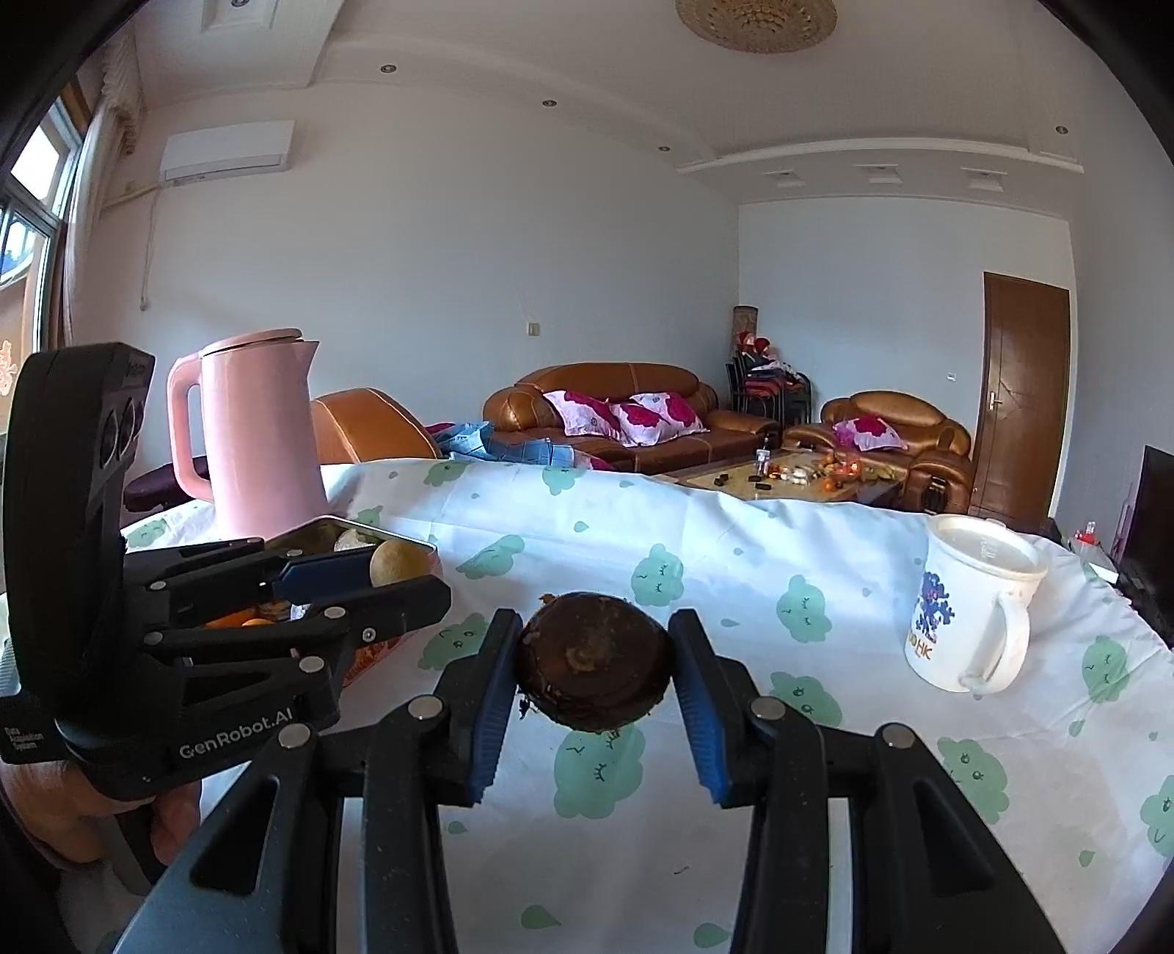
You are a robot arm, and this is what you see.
- Suppose the image is cut in two down the middle and only the right piece is saved. Is the pink jug in the saved piece?
a) yes
b) no
- b)
- If you scatter-plot the objects' pixel coordinates on matplotlib's default y-up axes without inverting them, which of the pink jug or the dark brown round fruit near column 593, row 664 is plotted higher?
a) the dark brown round fruit
b) the pink jug
- a)
- Suppose the pink jug got nudged directly toward the dark brown round fruit near column 593, row 664. Would it move to the left or right in the image?
a) left
b) right
- b)
- Is `depth(the pink jug) - depth(the dark brown round fruit near column 593, row 664)` positive or negative?
a) negative
b) positive
- b)
- Suppose the image is mirrored top-to-bottom; is the pink jug then positioned lower in it than the dark brown round fruit near column 593, row 664?
a) no
b) yes
- b)
- If the dark brown round fruit near column 593, row 664 and the pink jug were towed in a line straight toward the camera, would the pink jug be in front?
a) yes
b) no
- b)
